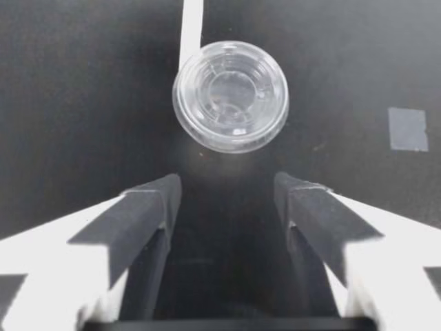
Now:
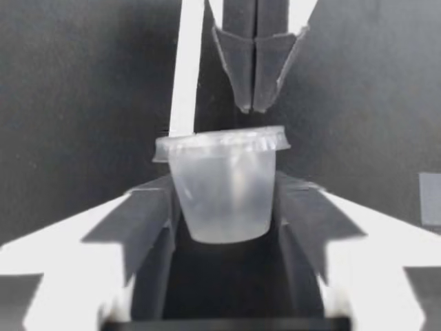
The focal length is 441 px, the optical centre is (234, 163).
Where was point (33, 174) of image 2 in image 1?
[67, 108]
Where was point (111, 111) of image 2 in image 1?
[130, 58]
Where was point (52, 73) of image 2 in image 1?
[80, 28]
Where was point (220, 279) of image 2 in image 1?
[222, 191]
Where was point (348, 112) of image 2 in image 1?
[327, 59]
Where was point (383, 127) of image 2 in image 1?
[357, 71]
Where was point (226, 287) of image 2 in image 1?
[227, 197]
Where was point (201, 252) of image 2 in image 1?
[206, 169]
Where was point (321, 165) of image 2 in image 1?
[305, 101]
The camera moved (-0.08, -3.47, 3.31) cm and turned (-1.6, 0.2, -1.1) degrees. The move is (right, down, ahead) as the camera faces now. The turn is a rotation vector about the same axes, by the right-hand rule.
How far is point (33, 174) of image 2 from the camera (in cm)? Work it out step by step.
Same point in image 1: (67, 108)
Lens distortion: small
Without the rotation = (67, 108) rotated by (1.6, -0.2, 1.1) degrees = (66, 92)
Shift in y = 92 - 174 = -82 px
Pixels from centre = 92 - 163 = -71 px
Depth = (focal length · move down - pixels from centre · move ahead) / shift = (441 · (-3.47) - (-71) · 3.31) / (-82) = (-1530.27 - (-235.01)) / (-82) = -1295.26 / (-82) = 15.8 cm
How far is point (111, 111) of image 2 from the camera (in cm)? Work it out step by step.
Same point in image 1: (130, 58)
Lens distortion: small
Without the rotation = (130, 58) rotated by (1.6, -0.2, 1.1) degrees = (130, 43)
Shift in y = 43 - 111 = -68 px
Pixels from centre = 43 - 163 = -120 px
Depth = (focal length · move down - pixels from centre · move ahead) / shift = (441 · (-3.47) - (-120) · 3.31) / (-68) = (-1530.27 - (-397.2)) / (-68) = -1133.07 / (-68) = 16.7 cm
